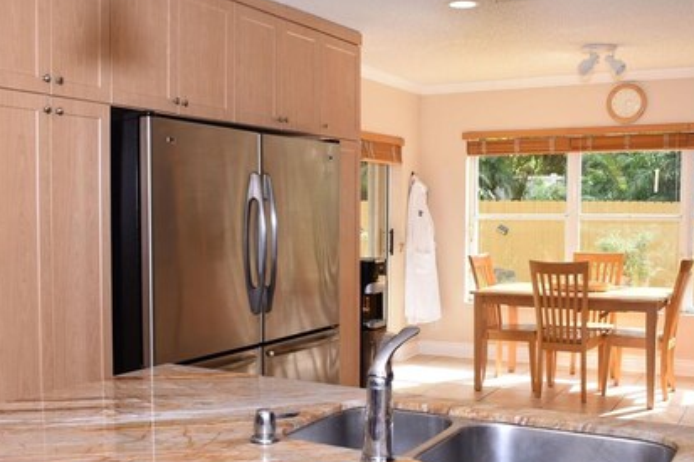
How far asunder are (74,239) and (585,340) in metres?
3.62

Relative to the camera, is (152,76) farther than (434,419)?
Yes

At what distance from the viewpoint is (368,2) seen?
4510 mm

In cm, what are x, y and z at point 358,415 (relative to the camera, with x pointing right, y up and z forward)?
(3, -43, 195)

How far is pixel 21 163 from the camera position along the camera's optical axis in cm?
300

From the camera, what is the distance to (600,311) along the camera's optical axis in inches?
229

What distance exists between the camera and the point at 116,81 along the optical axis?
3.39 meters

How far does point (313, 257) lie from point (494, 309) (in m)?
2.39

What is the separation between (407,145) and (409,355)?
185cm

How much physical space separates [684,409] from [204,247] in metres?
3.55

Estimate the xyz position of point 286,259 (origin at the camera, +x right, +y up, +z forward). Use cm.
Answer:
(-30, -14, 416)

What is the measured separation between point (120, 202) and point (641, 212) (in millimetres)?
4922

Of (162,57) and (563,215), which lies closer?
(162,57)

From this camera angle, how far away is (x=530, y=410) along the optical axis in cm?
191

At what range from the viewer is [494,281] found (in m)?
7.07

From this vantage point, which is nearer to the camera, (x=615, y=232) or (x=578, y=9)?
(x=578, y=9)

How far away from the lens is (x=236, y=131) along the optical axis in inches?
149

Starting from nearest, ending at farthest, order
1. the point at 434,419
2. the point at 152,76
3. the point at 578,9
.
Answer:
the point at 434,419
the point at 152,76
the point at 578,9

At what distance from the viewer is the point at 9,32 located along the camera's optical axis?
296 centimetres

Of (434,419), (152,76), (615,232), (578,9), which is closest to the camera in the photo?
(434,419)

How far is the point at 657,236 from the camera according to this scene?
6963 millimetres

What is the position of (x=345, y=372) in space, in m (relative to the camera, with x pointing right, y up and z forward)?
(-0.01, -0.83, 4.95)

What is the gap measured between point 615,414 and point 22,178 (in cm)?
395
